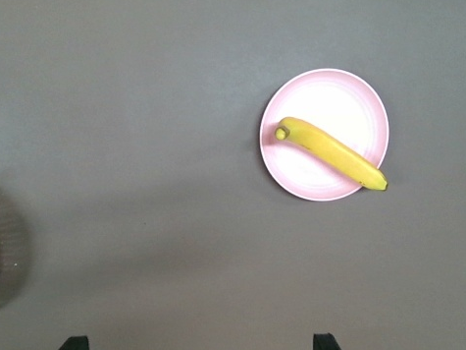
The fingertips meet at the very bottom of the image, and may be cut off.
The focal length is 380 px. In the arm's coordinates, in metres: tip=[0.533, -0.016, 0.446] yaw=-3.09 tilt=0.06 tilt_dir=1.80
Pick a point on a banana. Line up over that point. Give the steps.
Banana: at (293, 130)
Spot straight below the gripper: (214, 190)
Offset right in the picture ≈ 0.114 m
Offset up in the picture ≈ 0.092 m
Picture right, in the arm's axes = (cos(yaw), sin(yaw)) = (cos(-3.09), sin(-3.09)) = (-0.999, -0.052)
Picture up, in the arm's axes = (-sin(yaw), cos(yaw)) = (0.052, -0.999)
Move = offset right * picture right + offset up * picture up = 0.114 * (-0.999, -0.052) + 0.092 * (0.052, -0.999) = (-0.109, -0.098) m
New position = tip + move = (0.533, -0.016) + (-0.109, -0.098) = (0.424, -0.114) m
Distance to move = sqrt((-0.109)^2 + (-0.098)^2) = 0.147 m
Lined up before moving (within 0.02 m)? 0.147 >= 0.02, so no
